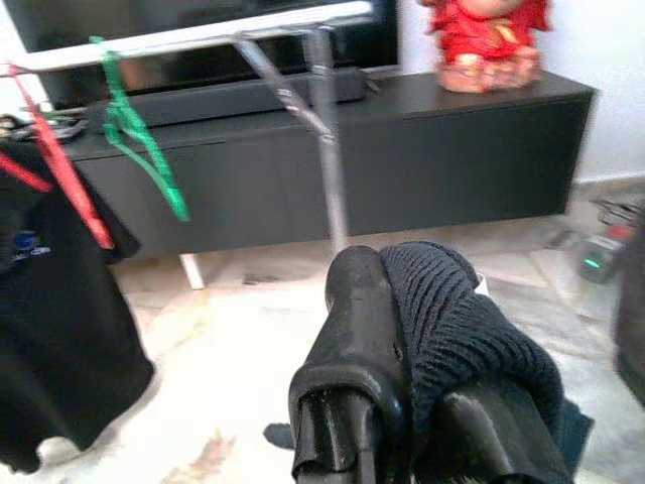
In this image, the depth of the spot at (23, 450) is roughly 807mm.
In this image, the depth of the spot at (268, 370) is roughly 1046mm.
In this image, the depth of the spot at (28, 98) is roughly 489mm.
In this image, the depth of the spot at (235, 320) is roughly 1220mm.
In this image, the depth of the spot at (614, 209) is roughly 1382mm.
In this image, the depth of the spot at (557, 105) is roughly 922mm.
